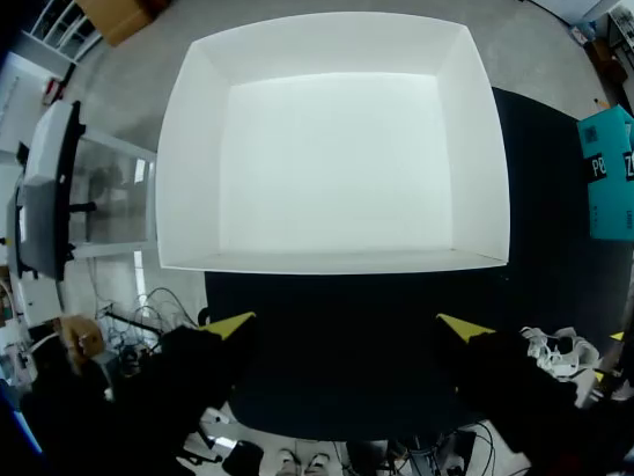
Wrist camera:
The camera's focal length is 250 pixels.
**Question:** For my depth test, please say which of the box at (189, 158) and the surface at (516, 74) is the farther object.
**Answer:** the surface at (516, 74)

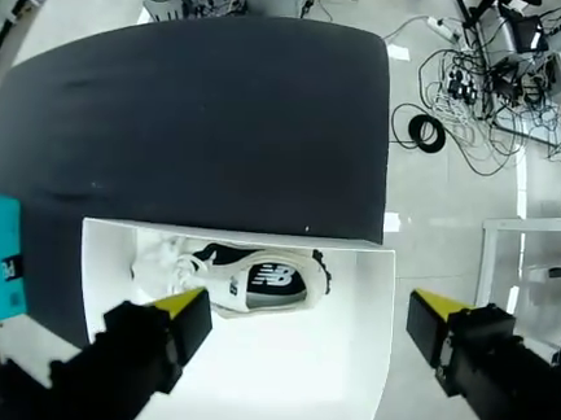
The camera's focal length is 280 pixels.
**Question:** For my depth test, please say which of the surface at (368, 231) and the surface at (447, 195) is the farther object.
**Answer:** the surface at (447, 195)

